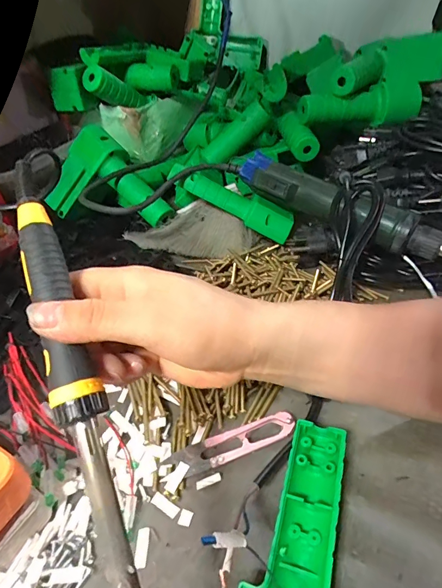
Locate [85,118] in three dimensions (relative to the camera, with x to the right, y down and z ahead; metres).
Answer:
(-0.196, -0.254, 0.562)

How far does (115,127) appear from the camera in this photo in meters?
0.559

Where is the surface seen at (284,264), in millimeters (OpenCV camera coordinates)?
(68, -32, 413)

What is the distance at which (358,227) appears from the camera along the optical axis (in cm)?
38.6

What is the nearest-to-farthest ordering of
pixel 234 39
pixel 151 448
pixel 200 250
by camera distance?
pixel 151 448 < pixel 200 250 < pixel 234 39

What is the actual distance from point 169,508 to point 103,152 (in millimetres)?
397

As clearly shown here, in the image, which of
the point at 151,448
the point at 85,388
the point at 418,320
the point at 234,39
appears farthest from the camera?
the point at 234,39

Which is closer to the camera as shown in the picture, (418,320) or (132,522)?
(418,320)

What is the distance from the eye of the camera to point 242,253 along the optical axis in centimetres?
44.8

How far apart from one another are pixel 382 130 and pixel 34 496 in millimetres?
523

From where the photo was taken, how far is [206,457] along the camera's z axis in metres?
0.287

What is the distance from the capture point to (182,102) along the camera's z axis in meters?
0.583

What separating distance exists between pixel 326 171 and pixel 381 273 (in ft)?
0.712

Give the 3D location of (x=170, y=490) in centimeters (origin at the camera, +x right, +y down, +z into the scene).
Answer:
(-3.5, 13.6, 26.9)

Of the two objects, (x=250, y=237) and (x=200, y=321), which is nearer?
(x=200, y=321)

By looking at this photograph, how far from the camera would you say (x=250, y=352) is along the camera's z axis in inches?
7.79

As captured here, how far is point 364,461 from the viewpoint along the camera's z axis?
0.277 metres

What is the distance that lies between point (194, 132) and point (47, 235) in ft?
1.413

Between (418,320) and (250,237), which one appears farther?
(250,237)

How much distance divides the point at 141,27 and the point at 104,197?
0.452 meters

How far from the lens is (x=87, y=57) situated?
49.4 centimetres

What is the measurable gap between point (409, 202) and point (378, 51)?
23.7 centimetres

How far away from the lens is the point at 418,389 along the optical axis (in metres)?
0.230
